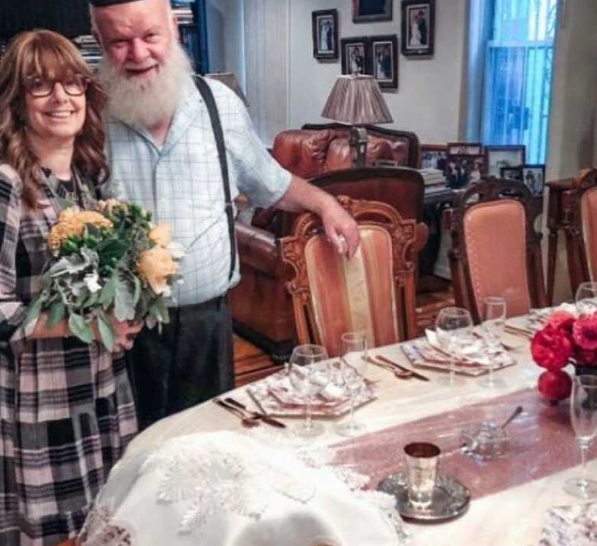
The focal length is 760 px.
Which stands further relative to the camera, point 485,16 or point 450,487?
point 485,16

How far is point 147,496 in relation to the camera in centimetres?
96

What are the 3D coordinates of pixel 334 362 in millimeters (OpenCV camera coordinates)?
(75, 186, 1573)

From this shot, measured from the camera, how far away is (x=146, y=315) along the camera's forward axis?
163 centimetres

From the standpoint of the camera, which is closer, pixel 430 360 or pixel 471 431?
pixel 471 431

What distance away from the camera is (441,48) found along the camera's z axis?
4.90 metres

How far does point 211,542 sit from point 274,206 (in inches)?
54.9

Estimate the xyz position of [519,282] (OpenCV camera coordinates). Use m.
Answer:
(0.68, 0.03, 2.34)

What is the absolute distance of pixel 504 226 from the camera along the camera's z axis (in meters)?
2.30

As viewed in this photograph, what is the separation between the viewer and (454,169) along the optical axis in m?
4.67

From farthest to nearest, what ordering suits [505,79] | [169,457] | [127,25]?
[505,79] → [127,25] → [169,457]

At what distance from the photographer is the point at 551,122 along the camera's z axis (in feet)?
12.9

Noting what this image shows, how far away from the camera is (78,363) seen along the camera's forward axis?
1.64 m

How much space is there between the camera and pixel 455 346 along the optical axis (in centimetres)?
172

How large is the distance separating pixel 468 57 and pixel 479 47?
99 mm

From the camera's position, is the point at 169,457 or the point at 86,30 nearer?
the point at 169,457

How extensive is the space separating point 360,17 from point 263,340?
2865mm

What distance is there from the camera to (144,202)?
1934 millimetres

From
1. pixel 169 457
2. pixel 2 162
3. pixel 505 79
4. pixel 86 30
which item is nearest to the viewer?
pixel 169 457

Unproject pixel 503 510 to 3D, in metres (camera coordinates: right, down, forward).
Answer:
(0.31, 0.36, 1.14)

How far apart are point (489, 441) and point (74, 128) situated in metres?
1.06

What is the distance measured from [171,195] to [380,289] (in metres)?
0.61

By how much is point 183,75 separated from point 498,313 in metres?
1.01
